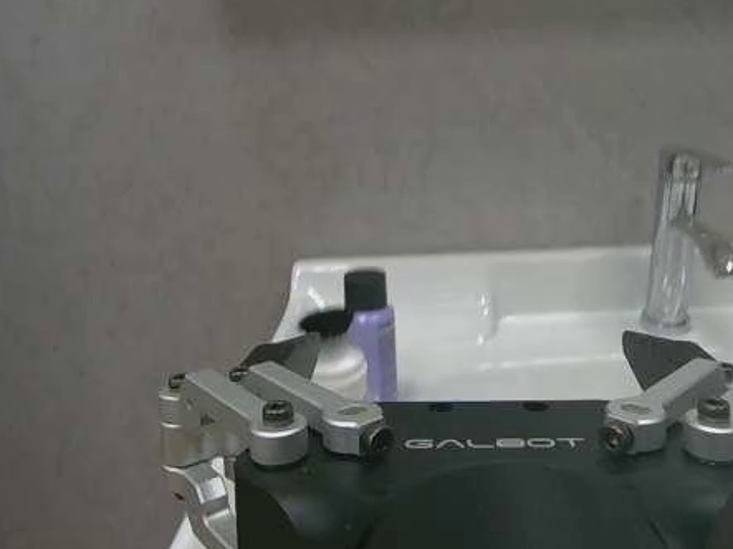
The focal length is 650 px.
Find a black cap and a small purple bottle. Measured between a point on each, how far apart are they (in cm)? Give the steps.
Black cap: pixel (364, 285), depth ≈ 49.2 cm
Small purple bottle: pixel (373, 331), depth ≈ 49.2 cm
Gap across the image ≈ 3.6 cm
Depth gap = 49.2 - 49.2 = 0.0 cm
Total distance = √(gap across the image² + depth gap²) = √(3.6² + 0.0²) = 3.6 cm
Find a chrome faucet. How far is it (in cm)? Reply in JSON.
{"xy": [680, 232], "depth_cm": 62.0}
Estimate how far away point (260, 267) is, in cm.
71.0
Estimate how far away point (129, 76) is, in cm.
65.8
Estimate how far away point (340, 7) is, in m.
0.649
